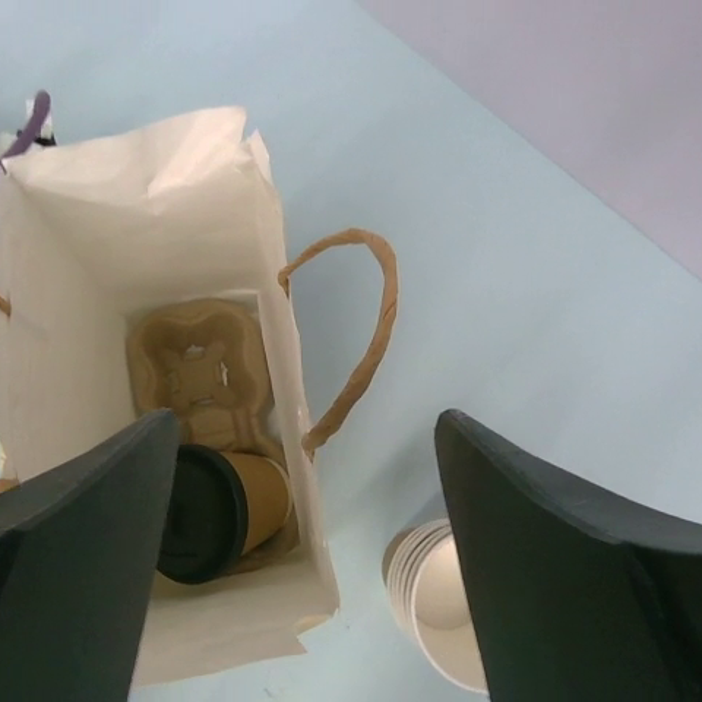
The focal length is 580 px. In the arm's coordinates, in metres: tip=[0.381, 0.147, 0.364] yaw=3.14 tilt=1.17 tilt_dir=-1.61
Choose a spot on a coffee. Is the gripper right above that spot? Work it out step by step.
Coffee: pixel (218, 512)
Spot straight below the gripper: (274, 479)
Gap right in the image ≈ -0.036 m
Gap up in the image ≈ -0.023 m
Image right, in the arm's axes = (cos(yaw), sin(yaw)) = (cos(3.14), sin(3.14)) = (-1.000, 0.002)
Image up, in the arm's axes = (-sin(yaw), cos(yaw)) = (-0.002, -1.000)
Move = gap right * image right + gap up * image up = -0.036 * (-1.000, 0.002) + (-0.023) * (-0.002, -1.000) = (0.036, 0.023) m
Goal = tip + move = (0.381, 0.147) + (0.036, 0.023) = (0.417, 0.170) m
Distance to move = sqrt(0.036^2 + 0.023^2) = 0.043 m
Lined up (within 0.02 m)? 0.043 >= 0.02, so no
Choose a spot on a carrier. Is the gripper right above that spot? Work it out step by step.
Carrier: pixel (201, 366)
Spot straight below the gripper: (274, 479)
Gap right in the image ≈ -0.060 m
Gap up in the image ≈ 0.093 m
Image right, in the arm's axes = (cos(yaw), sin(yaw)) = (cos(3.14), sin(3.14)) = (-1.000, 0.002)
Image up, in the arm's axes = (-sin(yaw), cos(yaw)) = (-0.002, -1.000)
Move = gap right * image right + gap up * image up = -0.060 * (-1.000, 0.002) + 0.093 * (-0.002, -1.000) = (0.060, -0.093) m
Goal = tip + move = (0.381, 0.147) + (0.060, -0.093) = (0.441, 0.054) m
Distance to move = sqrt(0.060^2 + (-0.093)^2) = 0.111 m
Lined up (within 0.02 m)? 0.111 >= 0.02, so no
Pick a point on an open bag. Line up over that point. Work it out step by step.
Open bag: pixel (127, 190)
Spot straight below the gripper: (274, 479)
Gap right in the image ≈ -0.076 m
Gap up in the image ≈ 0.126 m
Image right, in the arm's axes = (cos(yaw), sin(yaw)) = (cos(3.14), sin(3.14)) = (-1.000, 0.002)
Image up, in the arm's axes = (-sin(yaw), cos(yaw)) = (-0.002, -1.000)
Move = gap right * image right + gap up * image up = -0.076 * (-1.000, 0.002) + 0.126 * (-0.002, -1.000) = (0.076, -0.126) m
Goal = tip + move = (0.381, 0.147) + (0.076, -0.126) = (0.457, 0.021) m
Distance to move = sqrt(0.076^2 + (-0.126)^2) = 0.147 m
Lined up before moving (within 0.02 m)? 0.147 >= 0.02, so no
